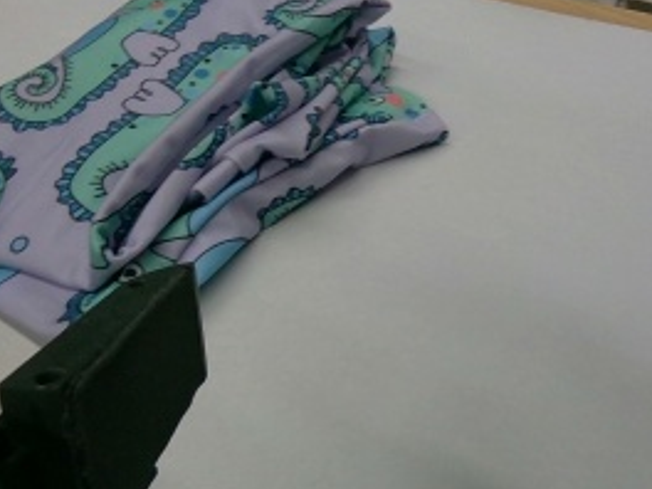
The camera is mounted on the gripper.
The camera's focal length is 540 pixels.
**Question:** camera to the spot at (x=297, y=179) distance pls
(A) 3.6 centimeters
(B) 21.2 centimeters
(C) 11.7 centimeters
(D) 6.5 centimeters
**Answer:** B

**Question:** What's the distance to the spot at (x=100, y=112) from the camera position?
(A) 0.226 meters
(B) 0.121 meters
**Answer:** A

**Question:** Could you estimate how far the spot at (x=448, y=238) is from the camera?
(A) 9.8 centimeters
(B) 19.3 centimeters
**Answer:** B

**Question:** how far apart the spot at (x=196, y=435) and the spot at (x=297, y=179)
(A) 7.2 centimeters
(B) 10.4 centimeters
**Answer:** B

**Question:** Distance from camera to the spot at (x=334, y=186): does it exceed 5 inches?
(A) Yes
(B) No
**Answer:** A

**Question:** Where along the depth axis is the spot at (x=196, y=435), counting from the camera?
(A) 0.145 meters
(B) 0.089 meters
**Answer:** A

